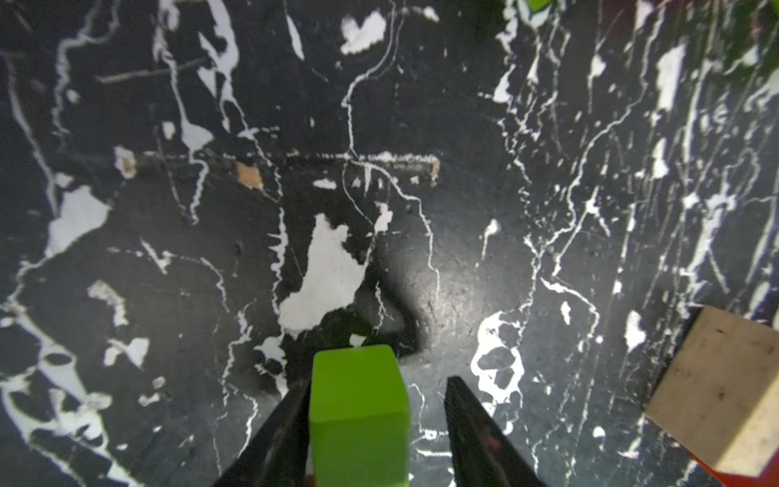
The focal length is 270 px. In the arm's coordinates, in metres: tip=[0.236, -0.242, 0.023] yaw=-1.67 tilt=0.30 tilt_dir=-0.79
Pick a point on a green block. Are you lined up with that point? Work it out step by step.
Green block: pixel (358, 410)
Where the gripper would land: (381, 393)
Offset right in the picture ≈ -0.009 m
Offset up in the picture ≈ 0.011 m, after correcting for the viewing angle (in raw pixels, the point is below the landing spot)
Picture right, in the arm's axes = (cos(yaw), sin(yaw)) = (cos(-1.67), sin(-1.67)) = (-0.099, -0.995)
Picture up, in the arm's axes = (-sin(yaw), cos(yaw)) = (0.995, -0.099)
Move = offset right * picture right + offset up * picture up = -0.009 * (-0.099, -0.995) + 0.011 * (0.995, -0.099) = (0.012, 0.008) m
Target = tip + move = (0.236, -0.242) + (0.012, 0.008) = (0.248, -0.234) m
Length of the move = sqrt(0.012^2 + 0.008^2) = 0.014 m
Lined up (within 0.02 m)? 0.014 < 0.02, so yes
